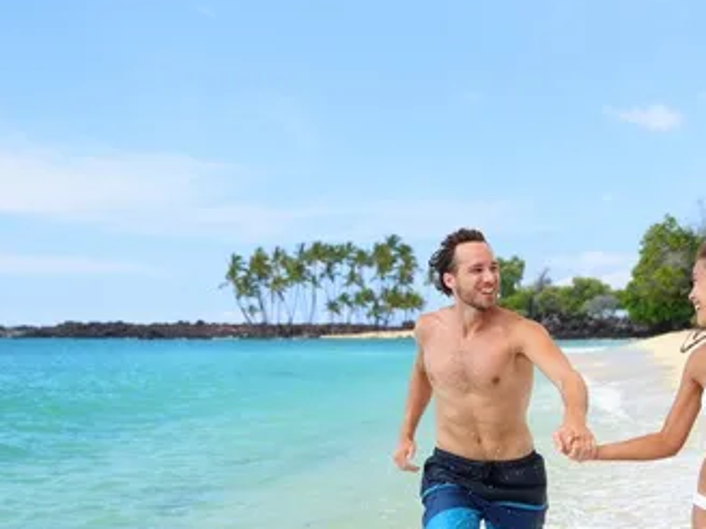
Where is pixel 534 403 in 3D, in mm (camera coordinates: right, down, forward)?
(4132, 3155, 25048)

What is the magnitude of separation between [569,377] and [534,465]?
55 centimetres

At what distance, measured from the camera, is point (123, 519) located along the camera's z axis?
12799 millimetres

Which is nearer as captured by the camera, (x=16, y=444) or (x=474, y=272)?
(x=474, y=272)

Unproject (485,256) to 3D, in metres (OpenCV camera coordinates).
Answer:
(0.62, -0.03, 5.15)

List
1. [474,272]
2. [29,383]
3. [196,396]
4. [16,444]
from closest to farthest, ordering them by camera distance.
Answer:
[474,272] → [16,444] → [196,396] → [29,383]

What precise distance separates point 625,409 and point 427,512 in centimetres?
1755

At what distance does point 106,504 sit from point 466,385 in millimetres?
9960

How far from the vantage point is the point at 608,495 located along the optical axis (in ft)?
36.2

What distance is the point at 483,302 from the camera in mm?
5154

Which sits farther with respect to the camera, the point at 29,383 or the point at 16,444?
the point at 29,383

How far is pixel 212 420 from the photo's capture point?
27.2 meters

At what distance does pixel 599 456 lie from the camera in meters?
4.35

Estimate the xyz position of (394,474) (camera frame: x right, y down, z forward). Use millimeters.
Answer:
(555, 2755, 14595)

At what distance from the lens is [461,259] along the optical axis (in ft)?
17.0

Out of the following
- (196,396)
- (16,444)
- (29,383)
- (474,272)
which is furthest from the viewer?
(29,383)

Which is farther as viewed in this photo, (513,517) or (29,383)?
(29,383)

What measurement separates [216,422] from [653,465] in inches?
601

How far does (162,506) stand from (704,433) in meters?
7.79

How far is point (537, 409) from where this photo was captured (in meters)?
22.8

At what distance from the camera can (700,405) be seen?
4177mm

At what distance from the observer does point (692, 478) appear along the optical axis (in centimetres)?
1164

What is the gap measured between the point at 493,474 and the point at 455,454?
21 cm
